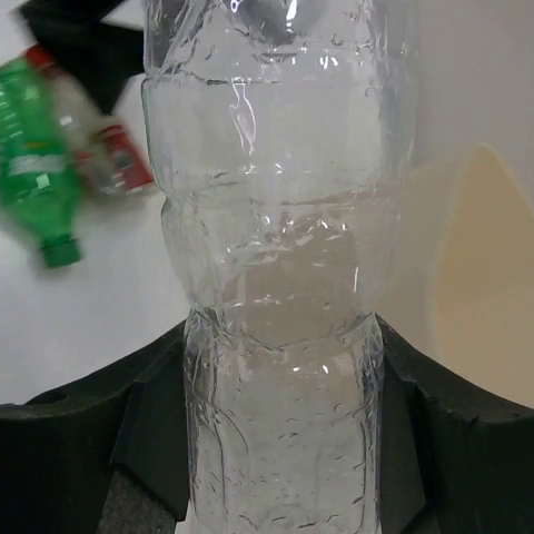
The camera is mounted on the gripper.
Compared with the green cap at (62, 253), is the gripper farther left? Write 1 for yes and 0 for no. 0
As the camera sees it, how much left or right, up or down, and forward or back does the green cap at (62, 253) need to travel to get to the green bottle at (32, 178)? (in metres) 0.008 m left, 0.055 m up, 0.026 m back
